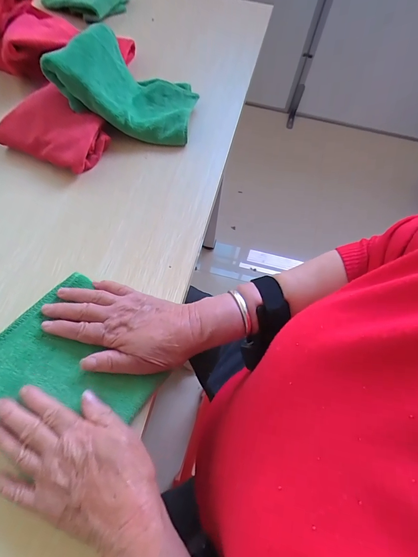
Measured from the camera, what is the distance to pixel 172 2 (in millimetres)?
728

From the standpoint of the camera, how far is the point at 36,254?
38.9 cm

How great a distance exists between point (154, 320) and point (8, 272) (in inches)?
8.37

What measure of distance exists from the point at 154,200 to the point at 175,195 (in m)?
0.032

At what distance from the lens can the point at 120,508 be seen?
23.0 cm

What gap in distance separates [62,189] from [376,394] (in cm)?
46.4

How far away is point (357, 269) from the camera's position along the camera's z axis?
30.4 centimetres

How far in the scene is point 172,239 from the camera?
1.341 ft

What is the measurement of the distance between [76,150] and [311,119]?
1.972 m

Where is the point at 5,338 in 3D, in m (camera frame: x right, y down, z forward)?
(-0.210, 0.062, 0.311)

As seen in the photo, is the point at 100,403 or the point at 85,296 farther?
the point at 85,296

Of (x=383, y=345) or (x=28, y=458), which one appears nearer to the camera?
(x=383, y=345)

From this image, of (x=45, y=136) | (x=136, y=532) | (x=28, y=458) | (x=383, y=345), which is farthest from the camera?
(x=45, y=136)

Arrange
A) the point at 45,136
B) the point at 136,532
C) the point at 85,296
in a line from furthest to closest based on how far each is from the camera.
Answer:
the point at 45,136
the point at 85,296
the point at 136,532

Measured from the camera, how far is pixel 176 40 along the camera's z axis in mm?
839

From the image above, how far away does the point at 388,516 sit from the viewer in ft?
0.416

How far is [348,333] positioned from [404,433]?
2.23 inches

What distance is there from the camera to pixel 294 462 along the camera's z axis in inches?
6.51

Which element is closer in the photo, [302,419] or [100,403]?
[302,419]

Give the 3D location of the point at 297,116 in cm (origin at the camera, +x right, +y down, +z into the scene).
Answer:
(58.2, -106.8, 199.2)

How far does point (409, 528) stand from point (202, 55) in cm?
105.2

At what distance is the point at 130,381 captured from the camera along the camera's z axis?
0.302 meters

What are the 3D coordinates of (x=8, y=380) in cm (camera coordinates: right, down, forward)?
(-19.5, 10.0, 29.3)
